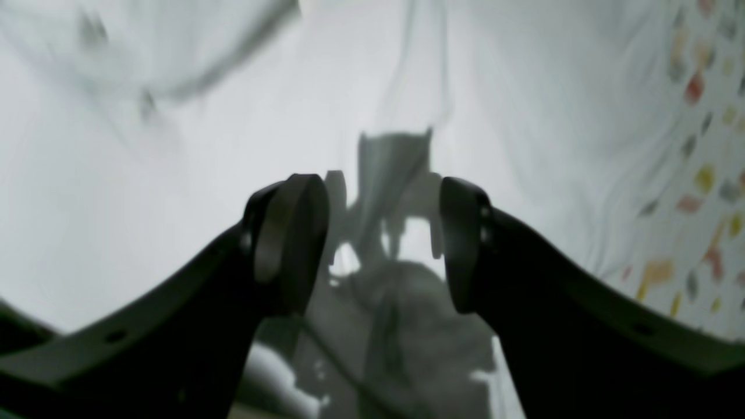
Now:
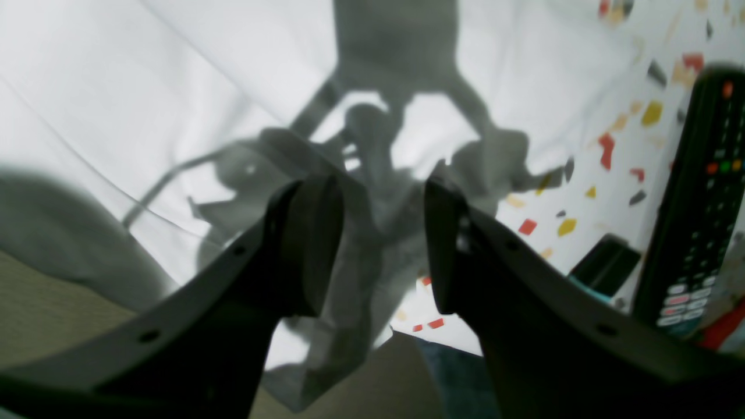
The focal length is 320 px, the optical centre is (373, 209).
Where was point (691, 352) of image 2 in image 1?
on the gripper
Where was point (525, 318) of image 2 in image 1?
on the gripper
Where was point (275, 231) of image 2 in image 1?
on the gripper
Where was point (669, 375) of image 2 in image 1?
on the gripper
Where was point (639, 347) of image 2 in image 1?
on the gripper
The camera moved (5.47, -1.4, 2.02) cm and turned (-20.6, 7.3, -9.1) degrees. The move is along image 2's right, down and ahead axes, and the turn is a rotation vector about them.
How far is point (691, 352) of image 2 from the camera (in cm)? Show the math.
Match in image 1: it moves with the camera, so can't triangulate
Depth: about 4.8 cm
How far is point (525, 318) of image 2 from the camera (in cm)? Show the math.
Match in image 1: it moves with the camera, so can't triangulate
Depth: about 6.6 cm
